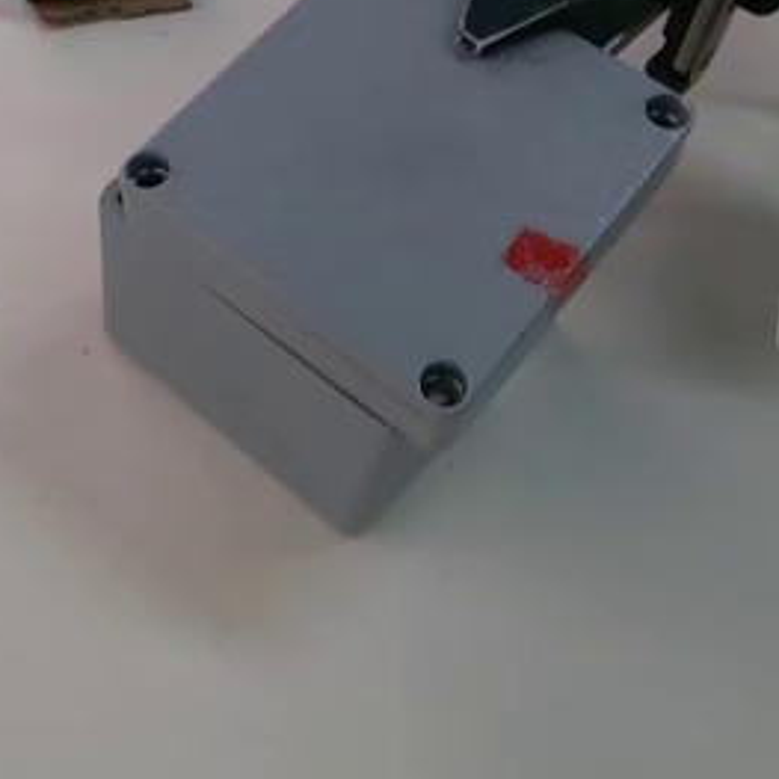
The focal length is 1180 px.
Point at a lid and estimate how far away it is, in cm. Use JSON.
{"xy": [419, 182], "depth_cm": 19.8}
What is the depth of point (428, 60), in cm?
21.2
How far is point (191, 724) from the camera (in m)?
0.196
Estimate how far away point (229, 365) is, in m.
0.211
